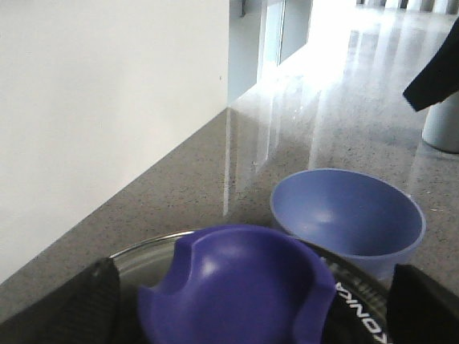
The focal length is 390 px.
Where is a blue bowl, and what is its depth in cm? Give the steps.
Position in the image: (236, 312)
Endpoints: (138, 305), (330, 305)
Span in pixels = 330 − 138 = 192 px
Actual span ≈ 5.8 cm
Distance = focal length × actual span ÷ span in pixels = 390 × 5.8 ÷ 192 = 11.8 cm
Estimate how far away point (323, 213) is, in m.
0.439
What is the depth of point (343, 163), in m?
0.599
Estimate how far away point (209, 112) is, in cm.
69.8
